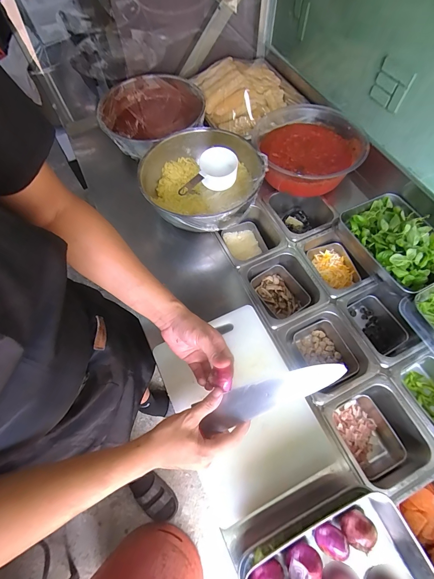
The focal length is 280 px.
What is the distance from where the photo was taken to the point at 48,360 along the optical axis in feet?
1.103

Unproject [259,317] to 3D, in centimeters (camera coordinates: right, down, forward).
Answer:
(9.8, 6.4, 65.1)

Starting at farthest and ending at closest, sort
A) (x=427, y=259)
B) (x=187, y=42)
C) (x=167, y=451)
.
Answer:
(x=187, y=42) → (x=427, y=259) → (x=167, y=451)

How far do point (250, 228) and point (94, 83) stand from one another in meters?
1.120

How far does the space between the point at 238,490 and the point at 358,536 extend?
19.3 centimetres

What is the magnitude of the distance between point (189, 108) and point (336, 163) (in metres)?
0.492

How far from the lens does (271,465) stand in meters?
0.526

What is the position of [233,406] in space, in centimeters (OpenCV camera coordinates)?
(2.6, 18.3, 44.1)

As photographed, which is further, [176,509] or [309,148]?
[176,509]

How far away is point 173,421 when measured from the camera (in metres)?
0.411

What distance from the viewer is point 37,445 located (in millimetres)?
460

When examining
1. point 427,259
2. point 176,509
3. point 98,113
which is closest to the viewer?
point 427,259

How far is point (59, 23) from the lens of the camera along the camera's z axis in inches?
48.80

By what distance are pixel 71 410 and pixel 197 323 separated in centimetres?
26.3

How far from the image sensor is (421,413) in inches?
22.03

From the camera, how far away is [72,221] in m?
0.411

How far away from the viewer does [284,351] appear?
0.619 metres

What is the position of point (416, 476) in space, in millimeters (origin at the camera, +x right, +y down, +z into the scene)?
(359, 336, 508)

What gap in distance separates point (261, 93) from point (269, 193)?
0.384m

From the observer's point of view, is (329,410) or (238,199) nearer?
(329,410)

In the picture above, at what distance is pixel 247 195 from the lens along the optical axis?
2.190 feet

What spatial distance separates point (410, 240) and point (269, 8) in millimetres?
811
